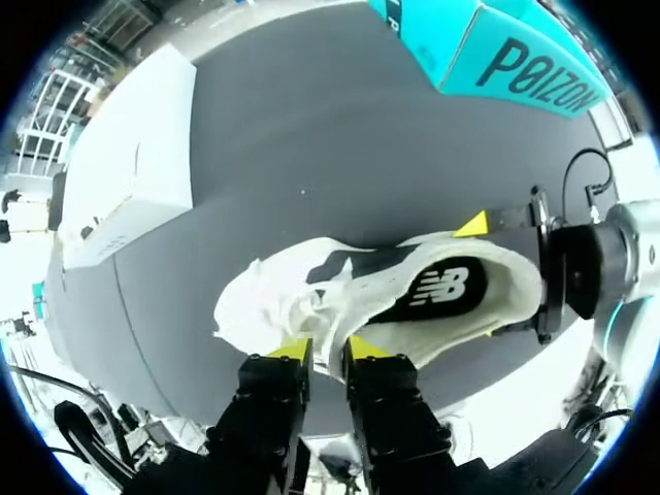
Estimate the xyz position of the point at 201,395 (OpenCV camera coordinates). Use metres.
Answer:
(-0.216, 0.236, 0.257)

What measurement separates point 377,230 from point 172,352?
14.00 inches

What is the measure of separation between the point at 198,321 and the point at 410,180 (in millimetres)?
314

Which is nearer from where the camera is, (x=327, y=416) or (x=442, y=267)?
(x=442, y=267)

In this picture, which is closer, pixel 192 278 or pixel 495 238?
pixel 495 238

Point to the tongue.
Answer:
(338,320)

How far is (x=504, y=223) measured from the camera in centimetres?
15.0

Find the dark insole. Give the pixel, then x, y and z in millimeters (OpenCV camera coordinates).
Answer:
(438, 292), at (98, 35, 180)

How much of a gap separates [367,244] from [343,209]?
43 millimetres

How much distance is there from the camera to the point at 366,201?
21.6cm

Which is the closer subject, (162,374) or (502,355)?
(502,355)

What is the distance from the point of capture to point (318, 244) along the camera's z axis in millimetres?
213

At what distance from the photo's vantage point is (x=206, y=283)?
0.784 feet

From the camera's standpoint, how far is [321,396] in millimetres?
236

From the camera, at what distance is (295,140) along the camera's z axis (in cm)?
21.8

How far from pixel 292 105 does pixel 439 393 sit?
0.415 meters

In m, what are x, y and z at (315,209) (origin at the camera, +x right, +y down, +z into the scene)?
(-0.017, -0.045, 0.221)

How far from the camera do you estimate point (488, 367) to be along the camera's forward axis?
0.702 ft

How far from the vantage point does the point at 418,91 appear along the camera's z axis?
0.200 metres
